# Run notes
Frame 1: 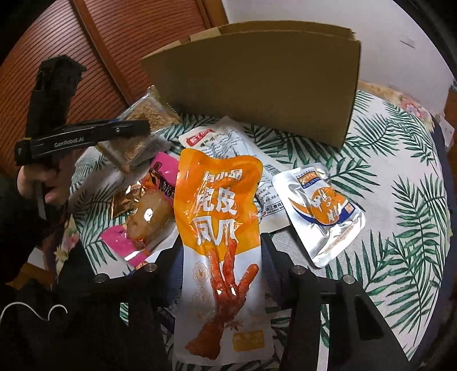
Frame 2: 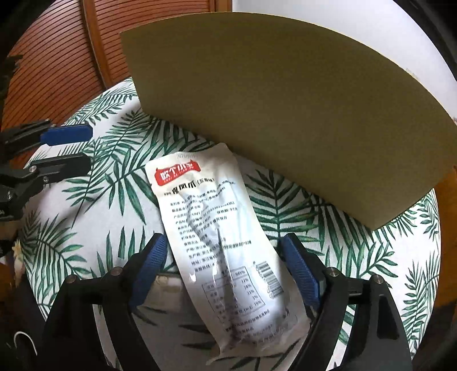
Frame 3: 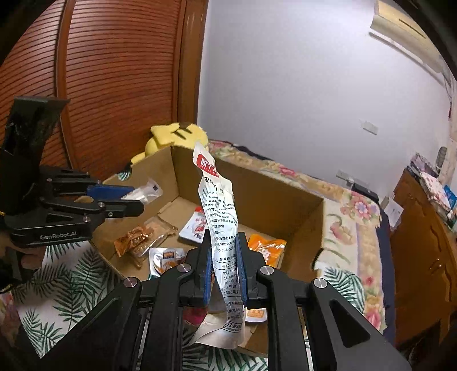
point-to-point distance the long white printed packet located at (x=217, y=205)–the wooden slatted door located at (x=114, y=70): 862 mm
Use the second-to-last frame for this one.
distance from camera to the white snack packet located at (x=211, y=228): 112 mm
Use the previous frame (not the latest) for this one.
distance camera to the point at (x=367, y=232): 117 mm
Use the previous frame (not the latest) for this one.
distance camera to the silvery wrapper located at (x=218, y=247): 106 mm
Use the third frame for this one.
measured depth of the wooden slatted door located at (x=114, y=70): 552 mm
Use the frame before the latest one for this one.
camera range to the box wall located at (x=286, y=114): 99 mm
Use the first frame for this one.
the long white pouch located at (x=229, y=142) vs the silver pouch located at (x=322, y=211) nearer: the silver pouch
